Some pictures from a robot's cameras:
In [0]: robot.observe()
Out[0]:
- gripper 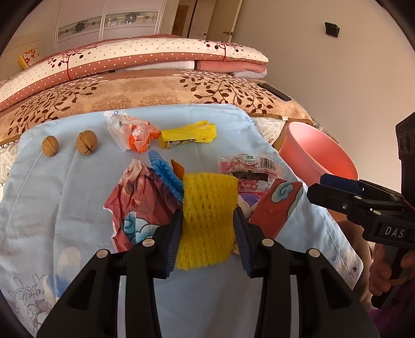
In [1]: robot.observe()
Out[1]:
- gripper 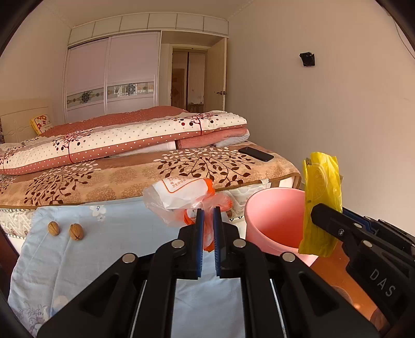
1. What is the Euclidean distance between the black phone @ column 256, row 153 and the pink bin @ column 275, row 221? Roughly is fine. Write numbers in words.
thirty-four centimetres
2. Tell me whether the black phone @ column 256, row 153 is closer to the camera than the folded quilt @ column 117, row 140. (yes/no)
no
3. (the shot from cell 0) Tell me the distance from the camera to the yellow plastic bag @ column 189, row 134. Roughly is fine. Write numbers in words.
twenty-three centimetres
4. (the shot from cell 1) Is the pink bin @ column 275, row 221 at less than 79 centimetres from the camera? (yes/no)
yes
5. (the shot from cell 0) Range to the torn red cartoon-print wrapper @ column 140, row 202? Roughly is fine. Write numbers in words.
eleven centimetres
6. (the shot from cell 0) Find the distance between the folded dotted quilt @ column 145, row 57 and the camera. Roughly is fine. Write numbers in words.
forty-two centimetres
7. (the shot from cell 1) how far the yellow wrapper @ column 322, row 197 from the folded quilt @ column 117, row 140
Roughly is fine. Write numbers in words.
sixty-seven centimetres
